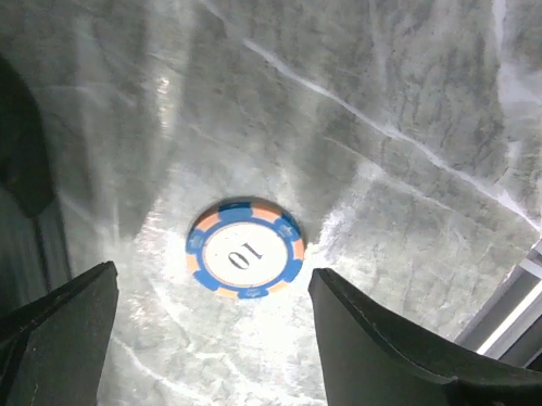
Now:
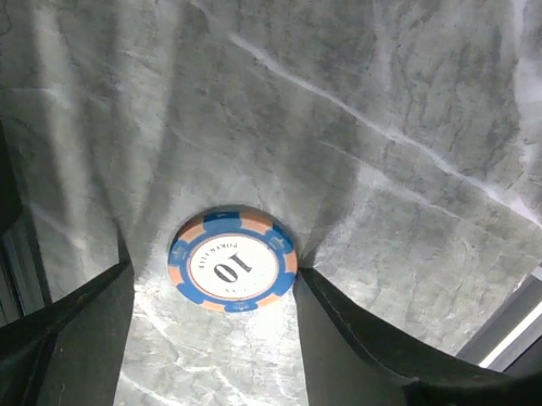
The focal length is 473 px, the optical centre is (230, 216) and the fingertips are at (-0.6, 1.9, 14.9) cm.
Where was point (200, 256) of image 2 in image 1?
[215, 244]
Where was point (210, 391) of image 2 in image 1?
[218, 378]
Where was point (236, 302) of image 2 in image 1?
[248, 289]
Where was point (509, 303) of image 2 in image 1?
[501, 293]
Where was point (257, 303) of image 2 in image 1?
[268, 289]
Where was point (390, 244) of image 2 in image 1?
[388, 235]
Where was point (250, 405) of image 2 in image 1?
[256, 393]
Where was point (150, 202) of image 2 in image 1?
[168, 192]
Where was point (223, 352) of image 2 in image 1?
[231, 338]
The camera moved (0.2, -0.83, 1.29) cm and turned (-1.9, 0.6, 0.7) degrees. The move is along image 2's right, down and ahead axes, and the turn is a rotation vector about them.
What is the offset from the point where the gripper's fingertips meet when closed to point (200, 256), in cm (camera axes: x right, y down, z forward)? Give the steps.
Match in image 1: (215, 244)
Lens distortion: small
Corrected for the turn = (215, 244) rotated by (1.9, -0.6, -0.7) degrees = (210, 229)
Disparity in y = 229 - 256 = -27 px
Pixels from centre = 229 - 216 = 13 px
Depth = (focal length · move down - pixels from centre · move ahead) / disparity = (473 · (-0.83) - 13 · 1.29) / (-27) = (-392.59 - 16.77) / (-27) = -409.36 / (-27) = 15.2 cm
Right of the camera = (x - centre x) · depth / focal length = (200 - 230) · 15.2 / 473 = -1.0 cm
Down from the camera = (y - centre y) · depth / focal length = (256 - 216) · 15.2 / 473 = 1.3 cm
From the fingertips = (right, down, depth) - fingertips = (-1.0, 1.3, 15.2) - (-0.6, 1.9, 14.9) = (-0.4, -0.6, 0.3) cm
Is that point where the fingertips would close? maybe
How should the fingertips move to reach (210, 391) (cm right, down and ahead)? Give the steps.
Match in image 1: (218, 378)
Lens distortion: small
Corrected for the turn = (218, 378) rotated by (1.9, -0.6, -0.7) degrees = (215, 361)
Disparity in y = 361 - 391 = -30 px
Pixels from centre = 361 - 216 = 145 px
Depth = (focal length · move down - pixels from centre · move ahead) / disparity = (473 · (-0.83) - 145 · 1.29) / (-30) = (-392.59 - 187.05) / (-30) = -579.64 / (-30) = 19.3 cm
Right of the camera = (x - centre x) · depth / focal length = (210 - 230) · 19.3 / 473 = -0.8 cm
Down from the camera = (y - centre y) · depth / focal length = (391 - 216) · 19.3 / 473 = 7.1 cm
From the fingertips = (right, down, depth) - fingertips = (-0.8, 7.1, 19.3) - (-0.6, 1.9, 14.9) = (-0.2, 5.2, 4.4) cm
Is that point where the fingertips would close? no
